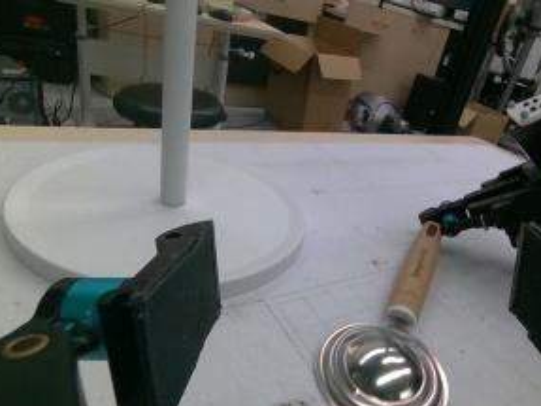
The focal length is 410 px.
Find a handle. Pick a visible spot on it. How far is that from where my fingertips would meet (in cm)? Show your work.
Where the fingertips would meet: pixel (361, 253), depth ≈ 11.4 cm
Handle: pixel (413, 282), depth ≈ 28.5 cm
Forward = object depth − fingertip depth = 28.5 − 11.4 = 17.1 cm
Right of the fingertips ≈ 5.1 cm
Down from the fingertips ≈ 3.1 cm
Total distance = √(forward² + right² + down²) = √(17.1² + 5.1² + 3.1²) = 18.1 cm
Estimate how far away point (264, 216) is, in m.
0.332
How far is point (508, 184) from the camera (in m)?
0.353
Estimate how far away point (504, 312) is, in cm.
31.0
